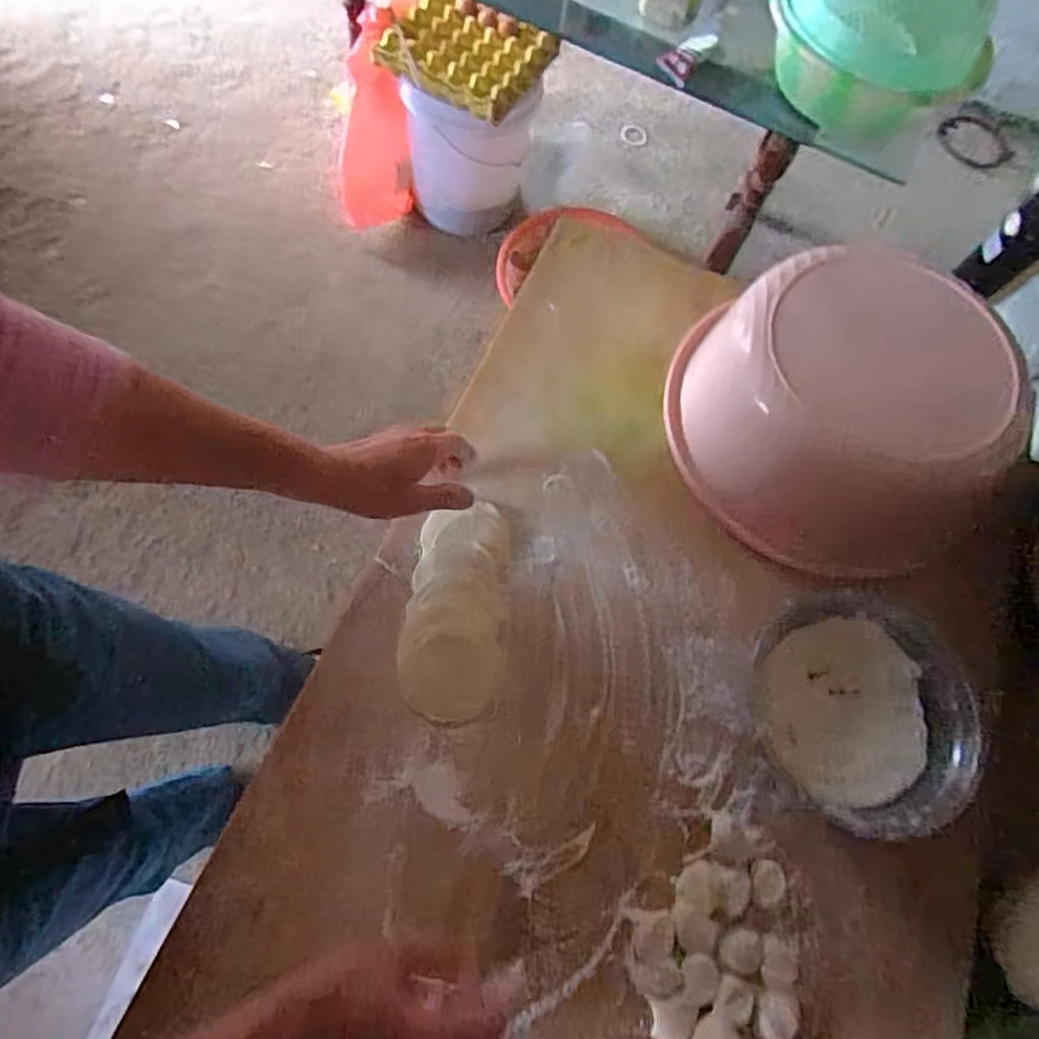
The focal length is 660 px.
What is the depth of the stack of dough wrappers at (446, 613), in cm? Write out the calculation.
Edges: (480, 501), (443, 723)
Physical span ≈ 19.5 cm
Span in the image = √((480 - 443)² + (723 - 501)²) = 225 px
Depth = focal length · physical span / span in the image = 660 · 19.5 / 225 = 57.2 cm
